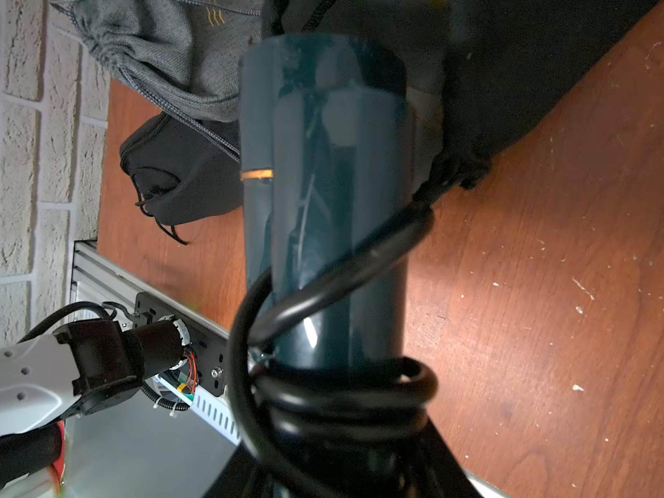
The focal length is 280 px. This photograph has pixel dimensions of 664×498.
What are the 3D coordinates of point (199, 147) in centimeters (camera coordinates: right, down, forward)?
(-12.2, -8.8, 26.3)

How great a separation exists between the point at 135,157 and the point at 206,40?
0.143m

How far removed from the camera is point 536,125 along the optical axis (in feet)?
0.686

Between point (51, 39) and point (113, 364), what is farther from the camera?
point (51, 39)

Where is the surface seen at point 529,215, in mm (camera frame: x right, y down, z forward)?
(157, -25, 215)

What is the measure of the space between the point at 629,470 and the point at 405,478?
26.0cm

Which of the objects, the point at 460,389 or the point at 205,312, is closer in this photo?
the point at 460,389

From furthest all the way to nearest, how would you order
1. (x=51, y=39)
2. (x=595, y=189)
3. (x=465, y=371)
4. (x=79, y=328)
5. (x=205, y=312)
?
(x=51, y=39) > (x=205, y=312) > (x=79, y=328) > (x=465, y=371) > (x=595, y=189)

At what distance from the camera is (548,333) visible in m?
0.215

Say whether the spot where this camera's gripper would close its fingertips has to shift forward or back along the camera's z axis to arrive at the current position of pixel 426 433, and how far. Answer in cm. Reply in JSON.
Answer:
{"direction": "back", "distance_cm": 2.3}

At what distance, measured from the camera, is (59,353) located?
0.265 metres

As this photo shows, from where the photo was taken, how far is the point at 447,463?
0.065m

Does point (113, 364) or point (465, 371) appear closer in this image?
point (465, 371)

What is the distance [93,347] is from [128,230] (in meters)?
0.210

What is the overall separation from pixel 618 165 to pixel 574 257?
0.065m

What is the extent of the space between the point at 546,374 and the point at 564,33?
9.30 inches

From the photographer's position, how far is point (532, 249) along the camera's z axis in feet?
0.707

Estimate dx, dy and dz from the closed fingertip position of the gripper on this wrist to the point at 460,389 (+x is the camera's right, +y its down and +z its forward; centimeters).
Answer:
(11.0, 6.7, 15.0)

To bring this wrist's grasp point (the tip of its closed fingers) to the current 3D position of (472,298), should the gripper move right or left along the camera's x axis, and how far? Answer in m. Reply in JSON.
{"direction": "right", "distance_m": 0.117}

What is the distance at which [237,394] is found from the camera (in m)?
0.062

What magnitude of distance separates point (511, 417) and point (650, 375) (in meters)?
0.098

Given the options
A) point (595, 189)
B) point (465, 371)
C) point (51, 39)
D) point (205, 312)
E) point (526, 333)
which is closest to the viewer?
point (595, 189)

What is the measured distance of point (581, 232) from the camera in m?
0.201

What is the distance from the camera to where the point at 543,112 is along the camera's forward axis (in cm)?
20.4

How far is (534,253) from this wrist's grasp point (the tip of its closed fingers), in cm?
20.2

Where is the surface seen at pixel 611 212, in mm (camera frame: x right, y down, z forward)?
(202, -24, 193)

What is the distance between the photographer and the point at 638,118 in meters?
0.183
